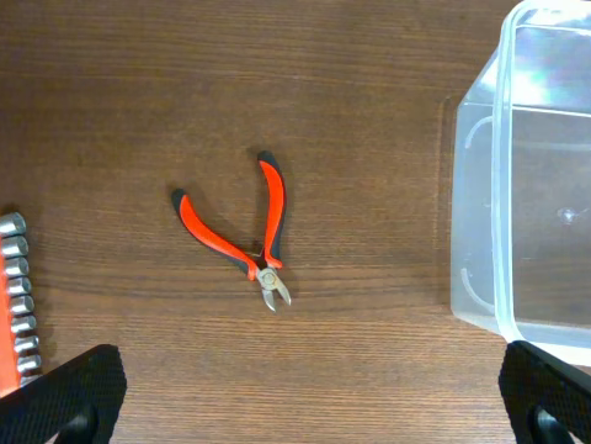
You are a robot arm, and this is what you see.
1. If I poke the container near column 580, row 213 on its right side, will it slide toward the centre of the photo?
yes
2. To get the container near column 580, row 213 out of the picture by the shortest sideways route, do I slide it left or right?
right
